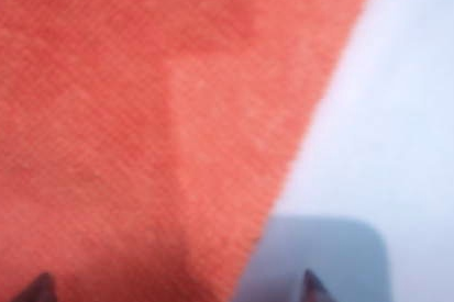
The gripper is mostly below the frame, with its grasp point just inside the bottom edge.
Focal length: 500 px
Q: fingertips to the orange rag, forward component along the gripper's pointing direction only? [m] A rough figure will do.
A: 0.04
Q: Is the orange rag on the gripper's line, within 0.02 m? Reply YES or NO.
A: NO
